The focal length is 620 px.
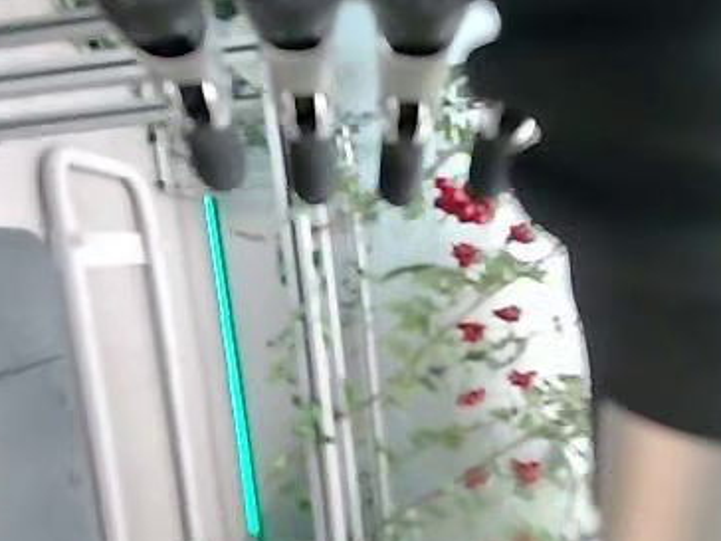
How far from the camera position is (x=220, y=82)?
14.1cm

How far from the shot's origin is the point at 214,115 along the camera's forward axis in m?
0.147

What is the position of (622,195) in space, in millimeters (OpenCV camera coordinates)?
(28, -8, 66)

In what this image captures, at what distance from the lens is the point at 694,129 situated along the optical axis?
58 mm

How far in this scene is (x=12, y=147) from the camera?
1609 millimetres

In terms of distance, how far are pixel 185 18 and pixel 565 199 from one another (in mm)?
66

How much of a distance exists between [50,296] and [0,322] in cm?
9.0

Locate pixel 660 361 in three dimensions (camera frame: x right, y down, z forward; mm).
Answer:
(36, 11, 71)

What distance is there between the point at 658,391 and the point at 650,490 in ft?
0.058

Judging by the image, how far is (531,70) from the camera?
6.8cm

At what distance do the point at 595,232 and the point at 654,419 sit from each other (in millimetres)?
26

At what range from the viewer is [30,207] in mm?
1636

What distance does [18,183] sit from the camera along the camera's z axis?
63.12 inches

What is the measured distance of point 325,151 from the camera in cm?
17.1

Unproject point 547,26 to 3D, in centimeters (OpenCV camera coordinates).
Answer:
(1.8, -2.3, 6.5)

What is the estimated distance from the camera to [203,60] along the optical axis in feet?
0.418

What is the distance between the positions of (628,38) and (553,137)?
1.3 centimetres
